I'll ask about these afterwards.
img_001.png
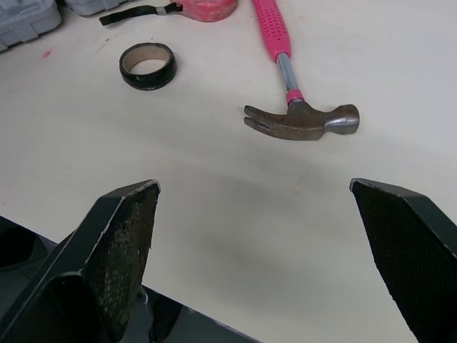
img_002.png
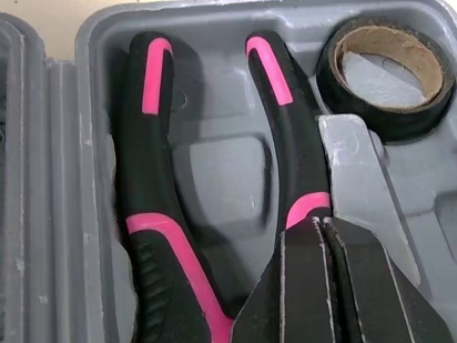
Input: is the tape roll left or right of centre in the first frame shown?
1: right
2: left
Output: 2
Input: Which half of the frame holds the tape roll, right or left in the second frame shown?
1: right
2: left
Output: 1
